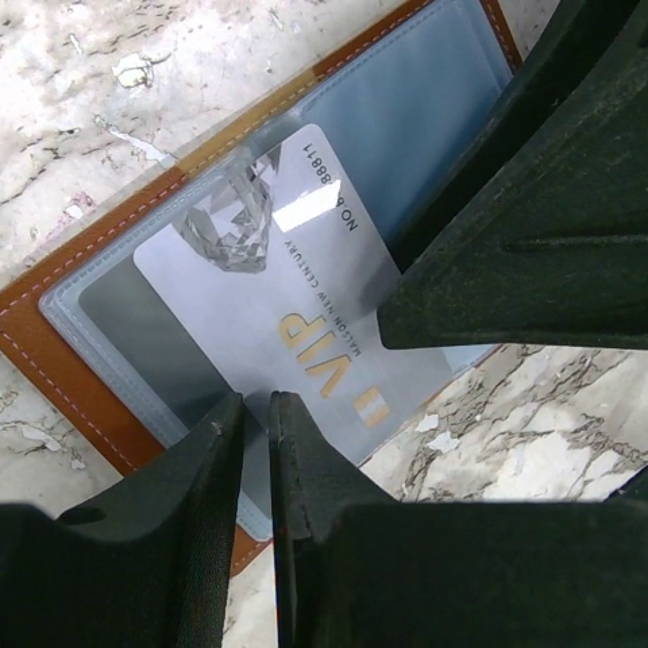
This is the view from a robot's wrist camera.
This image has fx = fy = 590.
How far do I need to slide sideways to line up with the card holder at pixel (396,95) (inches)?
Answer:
right: 1.4 inches
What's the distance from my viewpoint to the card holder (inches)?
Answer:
about 5.9 inches
